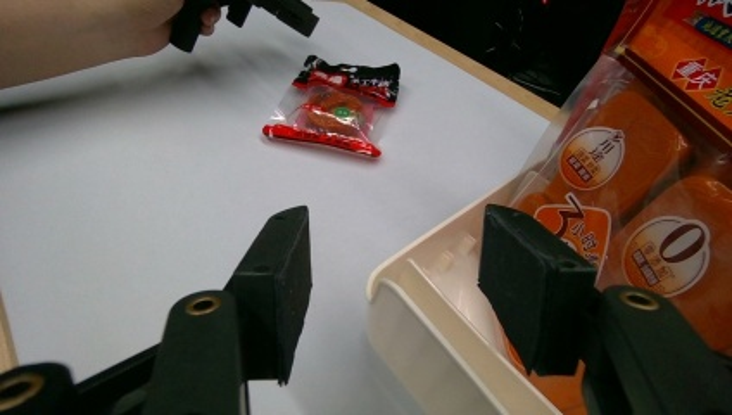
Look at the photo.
* **the cream tray @ <432, 344> distance to camera (centimeters):** 15.5
* **Euclidean distance point <299, 25> to the cream tray @ <432, 344> (centimeters):** 35.4
* **greater camera distance (point <299, 25>, point <510, 391>):** point <299, 25>
* **point <689, 80> range from camera (centimeters):** 16.9
* **depth at point <261, 51> (centimeters):** 47.7
